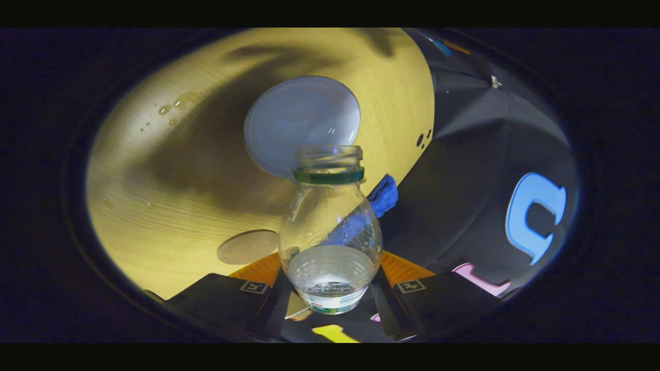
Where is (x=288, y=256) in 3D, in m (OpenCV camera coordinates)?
(-0.022, 0.036, 0.094)

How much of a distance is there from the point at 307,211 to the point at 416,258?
15.74 inches

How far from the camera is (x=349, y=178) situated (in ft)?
0.269

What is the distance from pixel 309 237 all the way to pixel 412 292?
0.065 m

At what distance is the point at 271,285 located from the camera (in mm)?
85

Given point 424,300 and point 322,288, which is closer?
point 424,300

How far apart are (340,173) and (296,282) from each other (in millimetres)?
79

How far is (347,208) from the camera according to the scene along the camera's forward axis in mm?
87

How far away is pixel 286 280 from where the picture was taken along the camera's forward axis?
101mm

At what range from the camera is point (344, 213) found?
8.6 centimetres

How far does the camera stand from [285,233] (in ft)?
0.311

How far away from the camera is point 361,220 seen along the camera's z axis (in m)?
0.090

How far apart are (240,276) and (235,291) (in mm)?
23

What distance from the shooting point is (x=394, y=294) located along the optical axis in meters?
0.074

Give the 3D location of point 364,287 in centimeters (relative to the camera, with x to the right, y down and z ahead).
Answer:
(2.6, 6.5, 9.8)

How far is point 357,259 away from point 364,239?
0.014m

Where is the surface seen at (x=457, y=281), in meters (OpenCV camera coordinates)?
(0.077, 0.053, 0.066)

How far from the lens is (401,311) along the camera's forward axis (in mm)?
60

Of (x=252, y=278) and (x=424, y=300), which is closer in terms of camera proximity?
(x=424, y=300)

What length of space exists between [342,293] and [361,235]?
0.153ft

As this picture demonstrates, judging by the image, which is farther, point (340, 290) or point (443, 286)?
point (340, 290)
